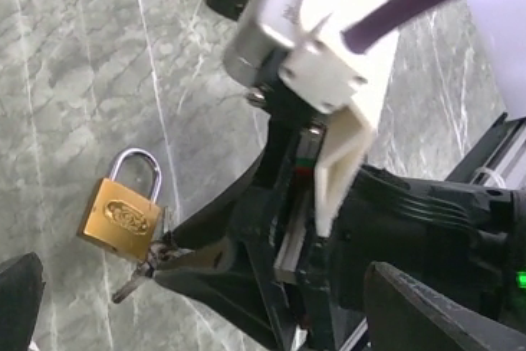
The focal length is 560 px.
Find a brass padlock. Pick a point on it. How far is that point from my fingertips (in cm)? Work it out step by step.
Where the fingertips would meet: at (201, 272), depth ≈ 14.9 cm
Brass padlock: at (118, 223), depth ≈ 27.9 cm
Forward = object depth − fingertip depth = 27.9 − 14.9 = 13.0 cm
Right of the fingertips ≈ -4.6 cm
Down from the fingertips ≈ -0.8 cm
Total distance = √(forward² + right² + down²) = √(13.0² + (-4.6)² + (-0.8)²) = 13.8 cm
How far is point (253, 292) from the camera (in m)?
0.24
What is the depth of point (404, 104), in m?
0.50
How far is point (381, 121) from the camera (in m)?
0.47
